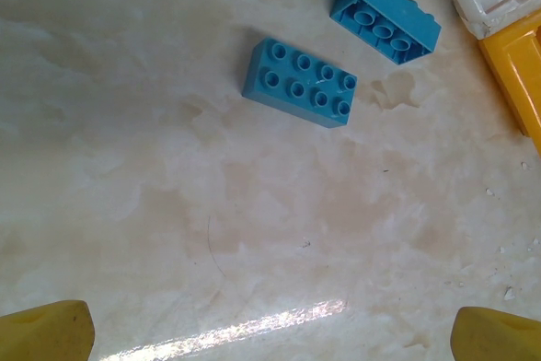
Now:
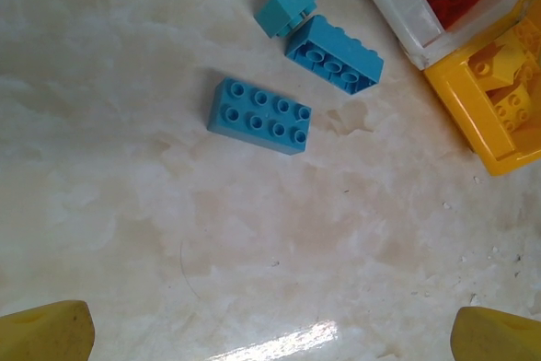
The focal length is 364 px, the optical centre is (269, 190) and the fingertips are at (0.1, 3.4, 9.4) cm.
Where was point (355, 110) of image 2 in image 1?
[401, 82]
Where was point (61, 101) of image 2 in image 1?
[85, 56]
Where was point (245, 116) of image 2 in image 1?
[285, 82]
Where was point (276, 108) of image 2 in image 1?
[319, 74]
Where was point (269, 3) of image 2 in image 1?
out of view
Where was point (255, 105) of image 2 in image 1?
[297, 70]
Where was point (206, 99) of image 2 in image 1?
[242, 61]
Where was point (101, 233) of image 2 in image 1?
[125, 202]
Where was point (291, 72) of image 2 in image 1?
[335, 35]
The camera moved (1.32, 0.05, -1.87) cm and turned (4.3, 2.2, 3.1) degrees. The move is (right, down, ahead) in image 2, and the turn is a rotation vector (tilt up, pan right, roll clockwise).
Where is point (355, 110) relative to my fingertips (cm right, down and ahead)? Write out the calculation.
In image 1: (401, 82)
Lens distortion: small
Without the rotation = (401, 82) rotated by (-4.3, -2.2, -3.1) degrees = (378, 106)
Parallax in x = 378 - 355 = 23 px
Pixels from centre = 378 - 269 = 109 px
Depth = (focal length * move right - pixels from centre * move ahead) / parallax = (364 * 1.32 - 109 * (-1.87)) / 23 = (480.48 - (-203.83)) / 23 = 684.31 / 23 = 29.8 cm
Right of the camera = (x - centre x) * depth / focal length = (355 - 269) * 29.8 / 364 = 7.0 cm
Down from the camera = (y - centre y) * depth / focal length = (110 - 190) * 29.8 / 364 = -6.5 cm
Offset = (right, down, depth) - fingertips = (7.0, -6.5, 29.8) - (0.1, 3.4, 9.4) = (6.9, -9.9, 20.4) cm
Between the fingers? no
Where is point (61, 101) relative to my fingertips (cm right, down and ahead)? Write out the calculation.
In image 1: (85, 56)
Lens distortion: small
Without the rotation = (85, 56) rotated by (-4.3, -2.2, -3.1) degrees = (65, 94)
Parallax in y = 94 - 101 = -7 px, too small to triangulate
Depth: about 20.0 cm
Right of the camera: about -11.6 cm
Down from the camera: about -4.9 cm
Offset = (right, down, depth) - fingertips = (-11.6, -4.9, 20.0) - (0.1, 3.4, 9.4) = (-11.7, -8.3, 10.6) cm
Between the fingers? no
